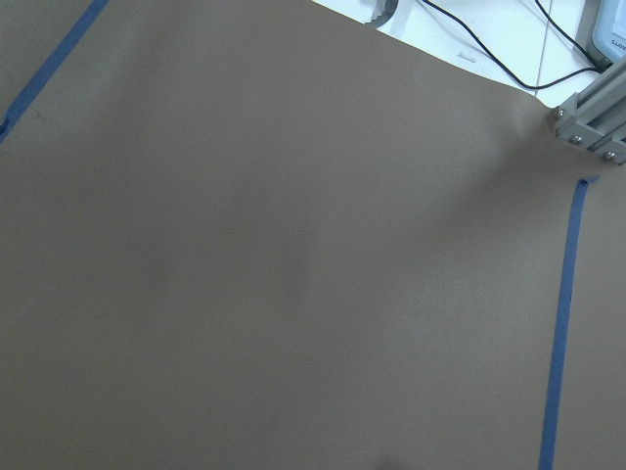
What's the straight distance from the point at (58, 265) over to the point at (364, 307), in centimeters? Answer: Approximately 18.9 cm.
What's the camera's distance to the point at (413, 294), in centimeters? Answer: Approximately 31.1 cm.
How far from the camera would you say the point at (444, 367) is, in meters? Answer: Approximately 0.298 m.
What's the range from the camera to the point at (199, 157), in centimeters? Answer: Approximately 31.0 cm.
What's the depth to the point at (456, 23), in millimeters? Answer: Approximately 547 mm.
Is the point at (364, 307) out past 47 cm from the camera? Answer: No.
